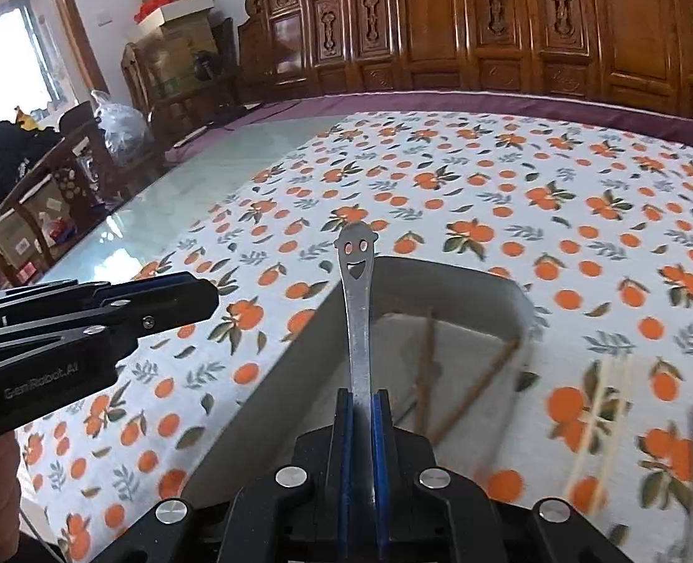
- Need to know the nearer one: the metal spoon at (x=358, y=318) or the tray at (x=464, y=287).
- the metal spoon
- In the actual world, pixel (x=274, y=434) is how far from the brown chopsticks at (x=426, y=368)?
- 10.7 centimeters
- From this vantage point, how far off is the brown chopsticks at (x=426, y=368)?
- 24.4 centimeters
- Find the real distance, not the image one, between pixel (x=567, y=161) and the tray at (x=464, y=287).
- 31.3 centimeters
